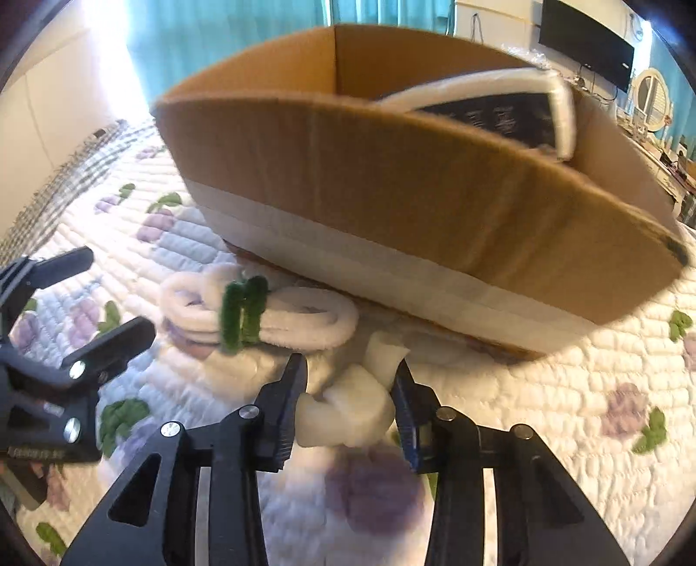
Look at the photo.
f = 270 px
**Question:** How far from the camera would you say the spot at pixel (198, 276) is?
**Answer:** 12.5 cm.

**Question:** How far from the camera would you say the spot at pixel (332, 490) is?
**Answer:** 9.7 cm.

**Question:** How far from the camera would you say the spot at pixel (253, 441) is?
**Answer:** 6.8 cm.

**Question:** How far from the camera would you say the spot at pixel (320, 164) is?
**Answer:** 6.7 cm.

